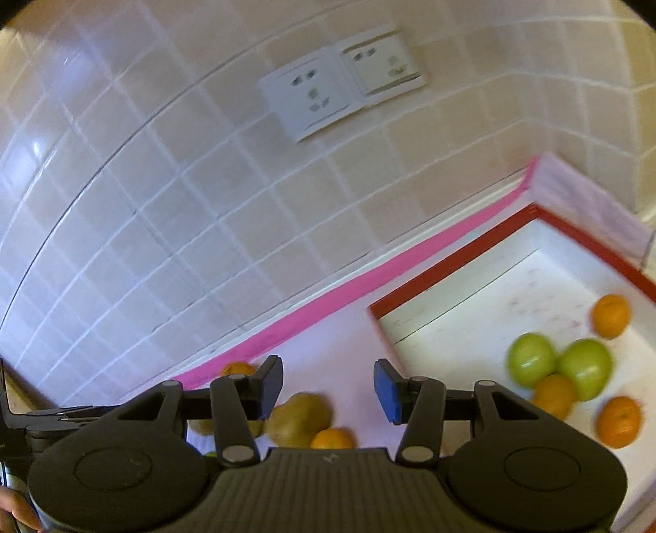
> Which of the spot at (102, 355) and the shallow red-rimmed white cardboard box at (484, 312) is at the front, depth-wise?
the shallow red-rimmed white cardboard box at (484, 312)
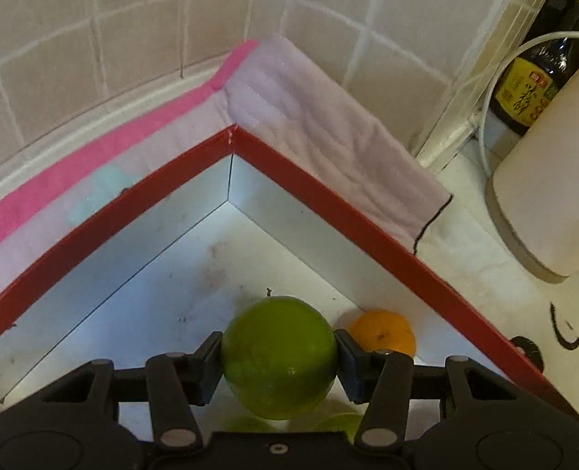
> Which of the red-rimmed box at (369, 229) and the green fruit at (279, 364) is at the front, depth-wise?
the green fruit
